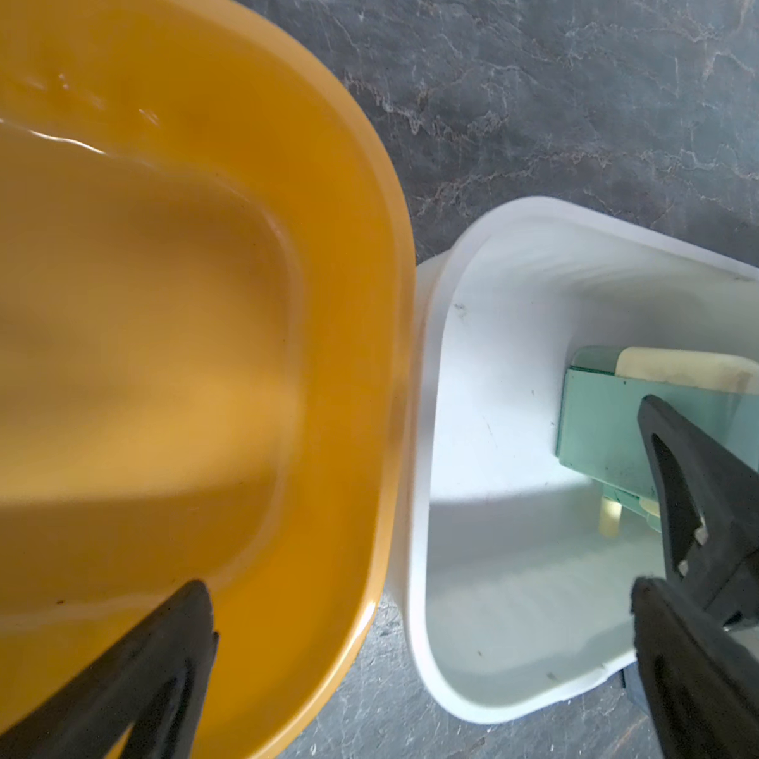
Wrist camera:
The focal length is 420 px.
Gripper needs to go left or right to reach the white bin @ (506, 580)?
right
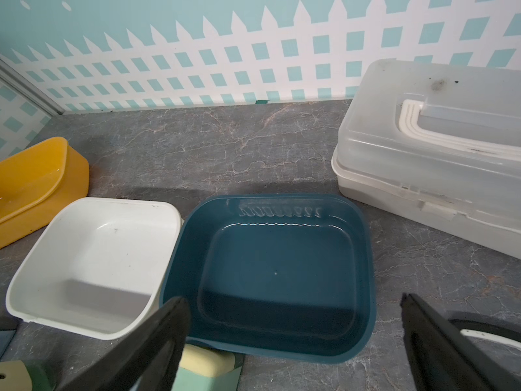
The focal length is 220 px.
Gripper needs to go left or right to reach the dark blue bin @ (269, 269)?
left
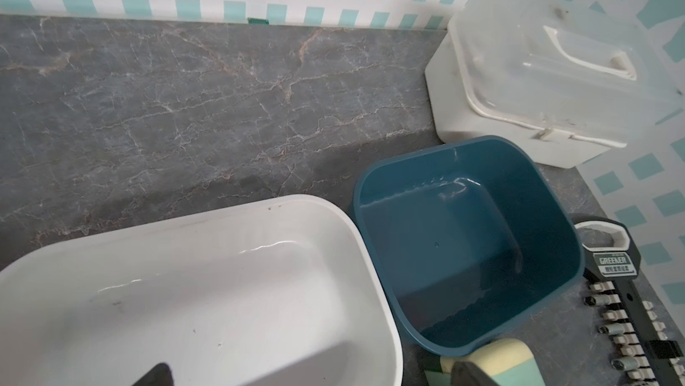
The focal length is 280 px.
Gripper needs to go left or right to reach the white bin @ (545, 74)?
right
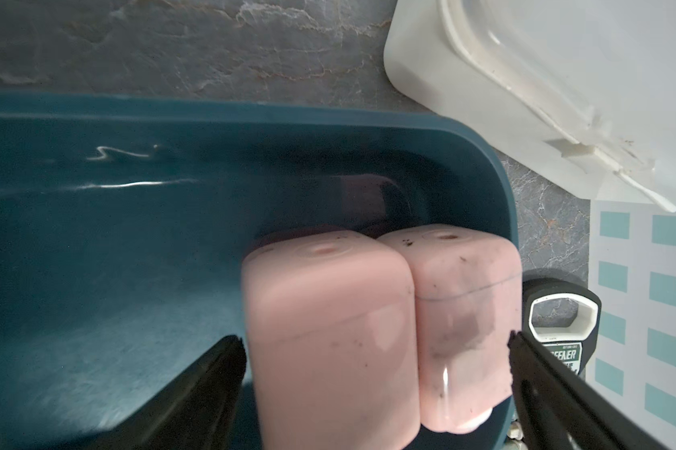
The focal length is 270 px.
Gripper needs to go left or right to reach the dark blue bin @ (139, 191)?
left
